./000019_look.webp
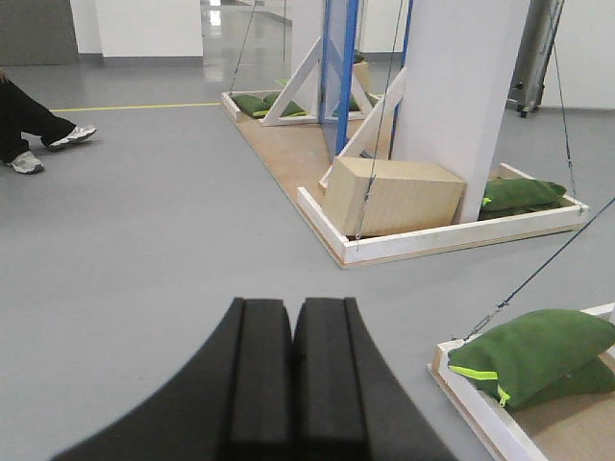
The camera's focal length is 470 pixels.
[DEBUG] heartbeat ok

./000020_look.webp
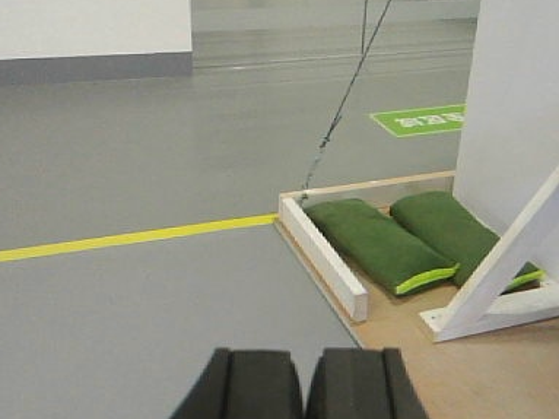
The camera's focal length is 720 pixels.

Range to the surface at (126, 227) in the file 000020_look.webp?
It's 2.02 m away.
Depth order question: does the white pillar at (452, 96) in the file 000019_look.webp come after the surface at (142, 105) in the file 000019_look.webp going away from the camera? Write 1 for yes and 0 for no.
0
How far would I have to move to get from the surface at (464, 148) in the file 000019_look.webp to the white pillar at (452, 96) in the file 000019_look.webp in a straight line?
0.22 m or so.
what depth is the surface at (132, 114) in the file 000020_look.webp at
Estimated at 2.80 m.
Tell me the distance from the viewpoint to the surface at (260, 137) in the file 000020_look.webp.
The surface at (260, 137) in the file 000020_look.webp sits about 2.60 m away.
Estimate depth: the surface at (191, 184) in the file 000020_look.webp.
It's 2.26 m away.
